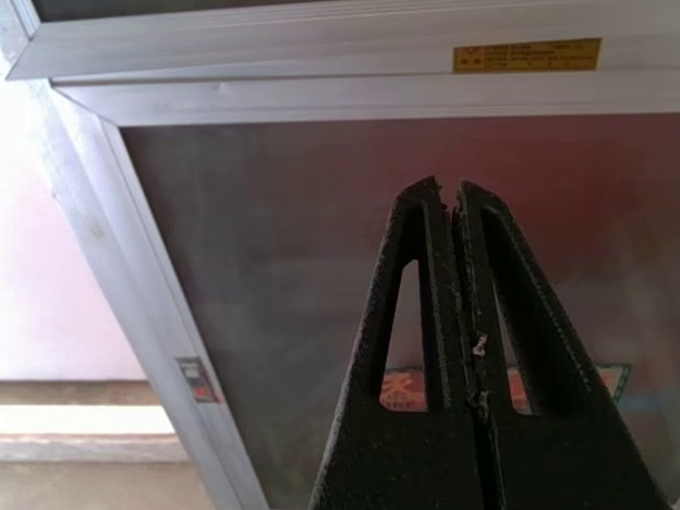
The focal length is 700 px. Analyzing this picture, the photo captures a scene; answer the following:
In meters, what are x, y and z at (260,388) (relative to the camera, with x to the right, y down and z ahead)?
(-0.081, 0.139, 0.758)

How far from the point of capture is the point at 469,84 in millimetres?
445

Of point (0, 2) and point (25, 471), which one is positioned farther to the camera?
point (25, 471)

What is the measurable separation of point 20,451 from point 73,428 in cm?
12.5

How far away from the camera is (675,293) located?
0.587 metres

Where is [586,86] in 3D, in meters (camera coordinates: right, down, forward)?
(0.159, -0.108, 0.438)

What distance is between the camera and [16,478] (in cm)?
131.3

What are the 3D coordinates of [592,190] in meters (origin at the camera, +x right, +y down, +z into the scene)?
(0.187, -0.048, 0.507)

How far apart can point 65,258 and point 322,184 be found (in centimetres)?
56.8

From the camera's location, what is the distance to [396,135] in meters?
0.485

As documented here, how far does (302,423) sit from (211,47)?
0.484 metres

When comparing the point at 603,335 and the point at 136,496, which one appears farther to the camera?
the point at 136,496

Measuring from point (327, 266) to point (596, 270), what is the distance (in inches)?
8.82

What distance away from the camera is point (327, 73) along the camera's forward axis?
45.1 cm

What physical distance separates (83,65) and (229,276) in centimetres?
21.9

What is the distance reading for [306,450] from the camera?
860 millimetres

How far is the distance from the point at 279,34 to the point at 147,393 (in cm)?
89.6

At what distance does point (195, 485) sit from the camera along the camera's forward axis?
1278 mm

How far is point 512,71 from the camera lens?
1.427 ft

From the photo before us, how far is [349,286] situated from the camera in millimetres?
616

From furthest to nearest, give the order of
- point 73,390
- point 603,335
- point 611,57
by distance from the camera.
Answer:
1. point 73,390
2. point 603,335
3. point 611,57

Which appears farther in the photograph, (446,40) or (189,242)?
(189,242)

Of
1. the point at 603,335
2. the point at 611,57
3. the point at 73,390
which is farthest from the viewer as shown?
the point at 73,390
